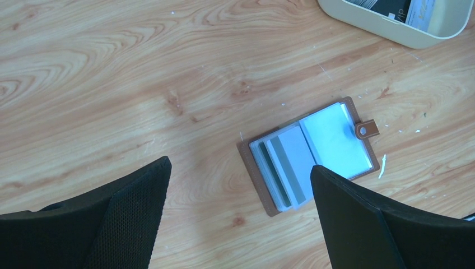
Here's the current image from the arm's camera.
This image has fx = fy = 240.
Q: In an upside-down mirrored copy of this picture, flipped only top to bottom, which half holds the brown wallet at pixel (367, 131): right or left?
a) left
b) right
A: b
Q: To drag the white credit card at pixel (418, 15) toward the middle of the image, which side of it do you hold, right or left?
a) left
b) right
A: a
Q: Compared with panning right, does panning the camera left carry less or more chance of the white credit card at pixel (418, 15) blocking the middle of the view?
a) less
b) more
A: a
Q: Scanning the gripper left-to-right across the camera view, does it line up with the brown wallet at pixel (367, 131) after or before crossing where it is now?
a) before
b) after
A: b
